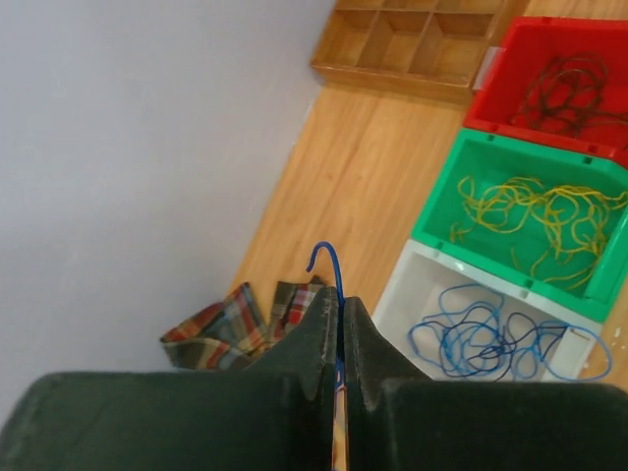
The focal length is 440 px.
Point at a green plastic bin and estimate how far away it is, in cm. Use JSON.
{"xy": [490, 158], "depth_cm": 44.5}
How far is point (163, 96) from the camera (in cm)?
51.8
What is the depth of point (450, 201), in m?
0.449
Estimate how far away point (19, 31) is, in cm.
40.4
